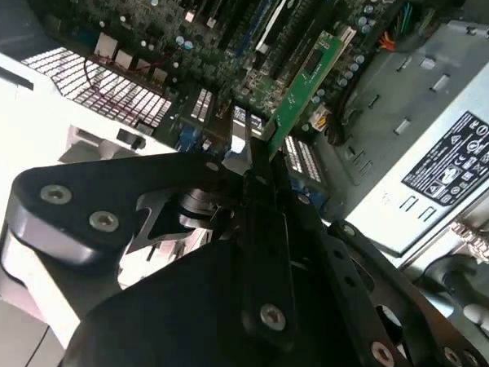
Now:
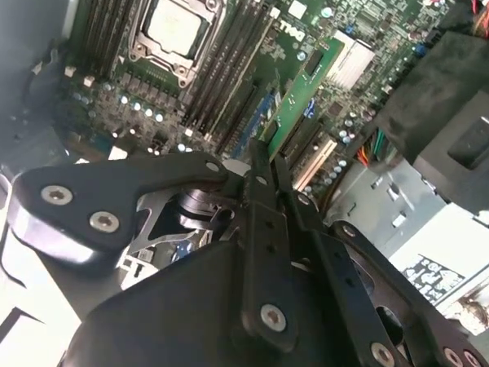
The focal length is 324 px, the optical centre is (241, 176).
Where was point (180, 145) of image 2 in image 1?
[178, 38]
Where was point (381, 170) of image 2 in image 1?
[411, 48]
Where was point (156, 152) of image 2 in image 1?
[151, 47]
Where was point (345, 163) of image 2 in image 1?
[363, 58]
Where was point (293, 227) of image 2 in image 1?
on the gripper
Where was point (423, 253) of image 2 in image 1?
[473, 111]
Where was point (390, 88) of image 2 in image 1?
out of view
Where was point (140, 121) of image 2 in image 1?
[131, 8]
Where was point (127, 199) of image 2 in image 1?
on the gripper
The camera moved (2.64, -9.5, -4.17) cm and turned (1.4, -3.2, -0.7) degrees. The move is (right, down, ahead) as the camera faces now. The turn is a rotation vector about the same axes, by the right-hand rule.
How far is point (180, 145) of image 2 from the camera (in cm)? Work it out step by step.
In image 1: (178, 38)
Lens distortion: small
Without the rotation = (178, 38) rotated by (-1.4, 3.2, 0.7) degrees = (199, 48)
Shift in y = 48 - 145 = -97 px
Pixels from centre = 48 - 176 = -128 px
Depth = (focal length * move down - pixels from centre * move ahead) / shift = (324 * (-9.5) - (-128) * (-4.17)) / (-97) = (-3078 - 533.76) / (-97) = -3611.76 / (-97) = 37.2 cm
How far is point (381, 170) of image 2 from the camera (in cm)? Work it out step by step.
In image 1: (411, 48)
Lens distortion: small
Without the rotation = (411, 48) rotated by (-1.4, 3.2, 0.7) degrees = (435, 55)
Shift in y = 55 - 170 = -115 px
Pixels from centre = 55 - 176 = -121 px
Depth = (focal length * move down - pixels from centre * move ahead) / shift = (324 * (-9.5) - (-121) * (-4.17)) / (-115) = (-3078 - 504.57) / (-115) = -3582.57 / (-115) = 31.2 cm
